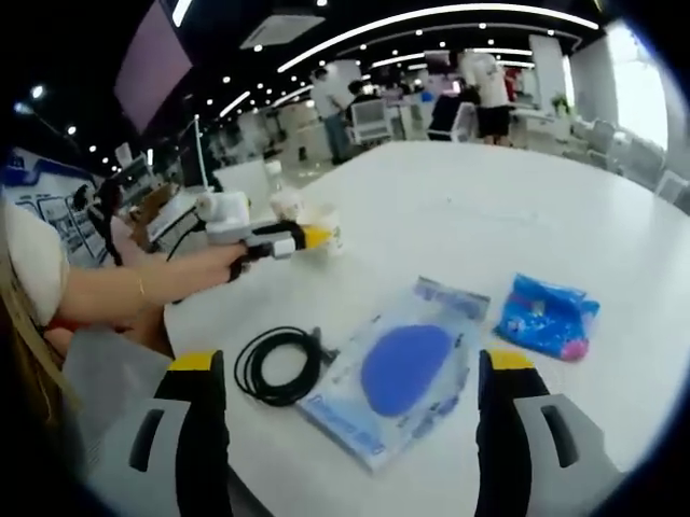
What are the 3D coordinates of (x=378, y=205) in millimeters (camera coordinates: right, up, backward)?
(68, 113, -517)

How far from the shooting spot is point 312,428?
0.589 ft

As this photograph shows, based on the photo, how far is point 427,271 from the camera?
314 mm

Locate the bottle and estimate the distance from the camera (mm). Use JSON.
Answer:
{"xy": [284, 200], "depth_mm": 392}

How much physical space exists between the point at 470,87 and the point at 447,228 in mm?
2278

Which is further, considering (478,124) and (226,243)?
(478,124)

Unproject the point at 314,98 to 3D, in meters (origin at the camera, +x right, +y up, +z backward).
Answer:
(-0.570, 2.512, -3.033)

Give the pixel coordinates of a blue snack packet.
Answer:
[546,315]

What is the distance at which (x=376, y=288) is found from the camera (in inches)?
12.46

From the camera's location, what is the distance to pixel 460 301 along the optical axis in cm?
23.4

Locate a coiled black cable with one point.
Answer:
[283, 364]

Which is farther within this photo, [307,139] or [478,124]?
[307,139]

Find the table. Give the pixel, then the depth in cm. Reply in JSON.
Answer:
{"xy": [485, 205], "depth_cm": 41.1}

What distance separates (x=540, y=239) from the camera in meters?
0.29

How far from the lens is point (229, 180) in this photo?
70.59 inches

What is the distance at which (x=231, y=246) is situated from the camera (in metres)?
0.28

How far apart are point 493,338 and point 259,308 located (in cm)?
33.4

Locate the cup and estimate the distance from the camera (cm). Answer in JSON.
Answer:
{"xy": [335, 243], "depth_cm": 38.9}

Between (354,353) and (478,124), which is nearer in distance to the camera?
(354,353)

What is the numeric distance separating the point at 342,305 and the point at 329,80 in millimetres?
3825

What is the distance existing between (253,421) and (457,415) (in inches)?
8.49

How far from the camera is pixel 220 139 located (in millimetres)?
3927
